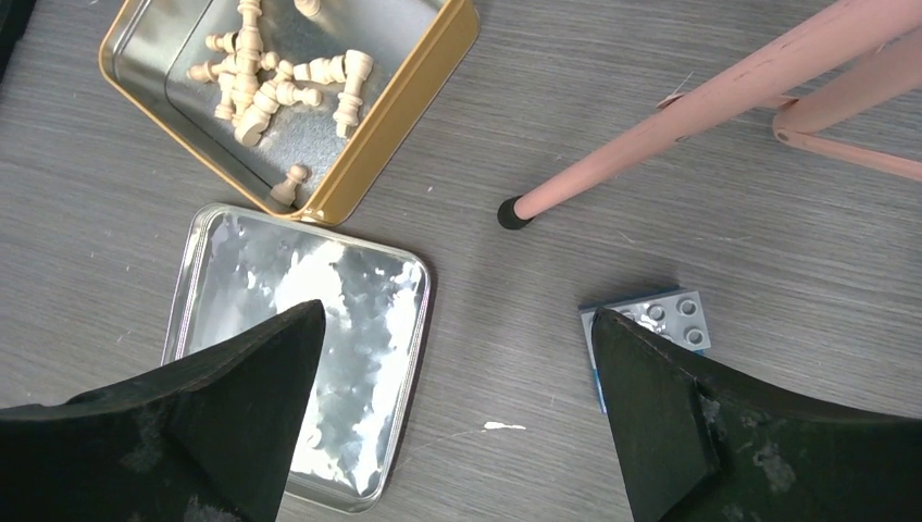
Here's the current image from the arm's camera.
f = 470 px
From fingertips to the pink metal stand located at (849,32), what's the distance in inches? Round it. Reply in plain English.
Looks like 5 inches.

